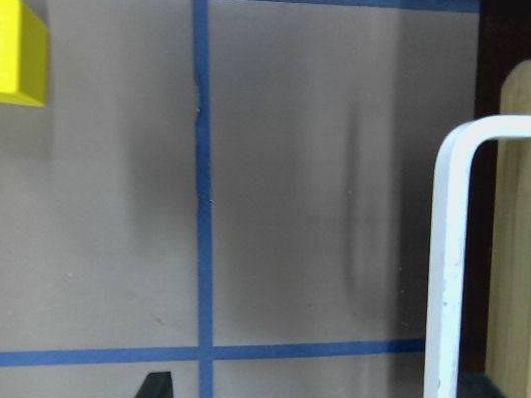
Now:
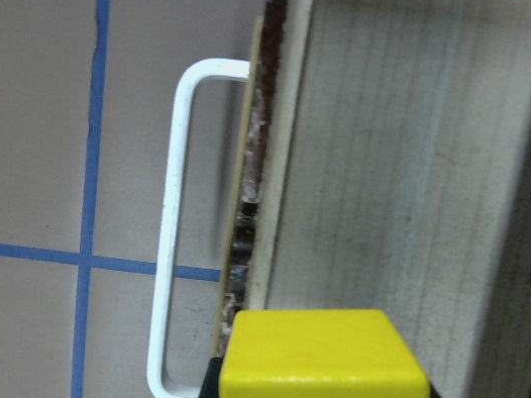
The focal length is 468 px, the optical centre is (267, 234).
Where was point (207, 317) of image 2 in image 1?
[347, 395]
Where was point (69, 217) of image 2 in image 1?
[183, 307]
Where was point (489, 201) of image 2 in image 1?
out of view
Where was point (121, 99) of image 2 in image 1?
[233, 166]
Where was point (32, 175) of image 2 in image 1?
[138, 265]
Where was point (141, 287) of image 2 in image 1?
[272, 373]
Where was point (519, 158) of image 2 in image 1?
out of view
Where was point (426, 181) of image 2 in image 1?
out of view
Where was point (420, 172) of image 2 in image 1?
out of view
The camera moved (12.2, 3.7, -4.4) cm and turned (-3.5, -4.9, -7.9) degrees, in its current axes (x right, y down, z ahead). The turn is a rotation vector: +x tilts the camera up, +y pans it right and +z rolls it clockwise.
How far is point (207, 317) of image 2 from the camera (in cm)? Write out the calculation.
Same point in image 1: (347, 395)
Lens distortion: small
With the camera's turn undone = (347, 395) rotated by (3.5, 4.9, 7.9) degrees = (366, 378)
Disparity in x = 366 - 207 = 159 px
Pixels from centre = 366 - 267 = 99 px
Depth = (focal length * move right - pixels from centre * move ahead) / disparity = (468 * 12.2 - 99 * (-4.4)) / 159 = (5709.6 - (-435.6)) / 159 = 6145.2 / 159 = 38.6 cm
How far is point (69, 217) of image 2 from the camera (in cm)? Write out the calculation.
Same point in image 1: (183, 307)
Lens distortion: small
With the camera's turn undone = (183, 307) rotated by (3.5, 4.9, 7.9) degrees = (217, 268)
Disparity in x = 217 - 69 = 148 px
Pixels from centre = 217 - 267 = -50 px
Depth = (focal length * move right - pixels from centre * move ahead) / disparity = (468 * 12.2 - (-50) * (-4.4)) / 148 = (5709.6 - 220) / 148 = 5489.6 / 148 = 37.1 cm
